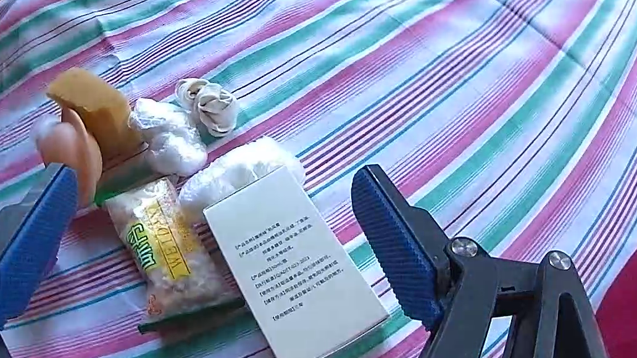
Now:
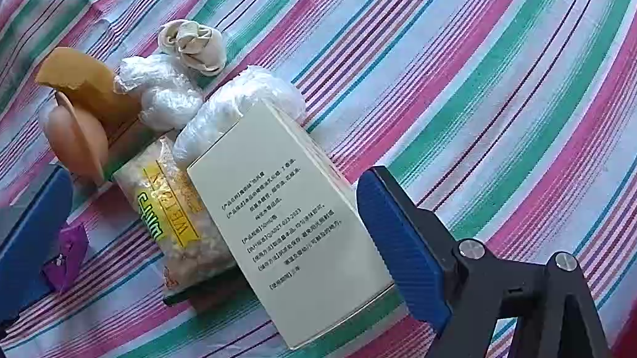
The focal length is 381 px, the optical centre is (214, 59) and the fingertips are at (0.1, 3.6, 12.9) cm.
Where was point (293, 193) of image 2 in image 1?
[304, 243]
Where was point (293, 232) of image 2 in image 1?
[300, 274]
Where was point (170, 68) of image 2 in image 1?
[185, 119]
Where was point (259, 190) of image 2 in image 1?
[273, 237]
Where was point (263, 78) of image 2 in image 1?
[277, 149]
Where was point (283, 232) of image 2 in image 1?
[291, 274]
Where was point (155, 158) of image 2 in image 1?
[156, 196]
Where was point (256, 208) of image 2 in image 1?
[268, 252]
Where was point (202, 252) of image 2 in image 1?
[189, 288]
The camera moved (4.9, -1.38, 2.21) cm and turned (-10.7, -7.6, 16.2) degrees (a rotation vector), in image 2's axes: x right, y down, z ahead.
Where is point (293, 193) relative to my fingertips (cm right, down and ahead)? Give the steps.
Same point in image 1: (304, 243)
Lens distortion: too large to triangulate
Depth by eye ≈ 13.5 cm
Right of the camera ≈ 3.0 cm
Down from the camera ≈ 5.0 cm
From the fingertips = (right, down, depth) - fingertips = (3.0, 5.0, 13.5) - (0.1, 3.6, 12.9) = (2.9, 1.4, 0.6) cm
Between the fingers? maybe
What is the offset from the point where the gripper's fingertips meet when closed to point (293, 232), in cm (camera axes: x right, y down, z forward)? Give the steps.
Same point in image 1: (300, 274)
Lens distortion: too large to triangulate
Depth by eye ≈ 12.8 cm
Right of the camera ≈ 2.9 cm
Down from the camera ≈ 6.4 cm
From the fingertips = (right, down, depth) - fingertips = (2.9, 6.4, 12.8) - (0.1, 3.6, 12.9) = (2.8, 2.8, -0.1) cm
Between the fingers? no
